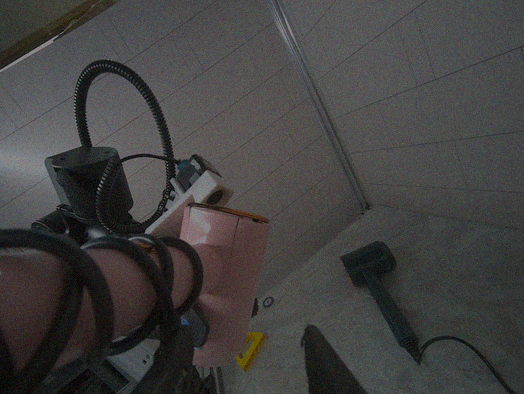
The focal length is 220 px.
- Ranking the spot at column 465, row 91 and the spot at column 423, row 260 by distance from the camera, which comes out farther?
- the spot at column 423, row 260
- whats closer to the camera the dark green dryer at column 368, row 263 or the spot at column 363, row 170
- the dark green dryer at column 368, row 263
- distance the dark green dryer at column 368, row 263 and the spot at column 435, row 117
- ~0.34 metres
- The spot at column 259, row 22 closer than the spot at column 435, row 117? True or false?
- false
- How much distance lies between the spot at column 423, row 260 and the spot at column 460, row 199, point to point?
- ~0.18 metres
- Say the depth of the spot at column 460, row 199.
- ~0.59 metres
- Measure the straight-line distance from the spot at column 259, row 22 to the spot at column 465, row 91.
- ~0.59 metres
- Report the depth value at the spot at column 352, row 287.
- ~0.59 metres
